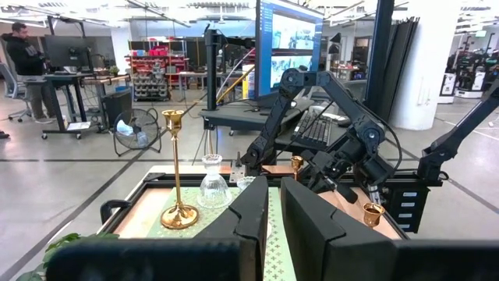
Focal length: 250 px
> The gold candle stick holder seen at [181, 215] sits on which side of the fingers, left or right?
left
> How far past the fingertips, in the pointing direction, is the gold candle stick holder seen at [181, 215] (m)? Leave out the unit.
0.280
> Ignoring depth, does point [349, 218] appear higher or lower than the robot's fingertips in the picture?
lower
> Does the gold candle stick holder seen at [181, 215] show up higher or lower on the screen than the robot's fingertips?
lower
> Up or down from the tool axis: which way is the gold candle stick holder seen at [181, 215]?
down
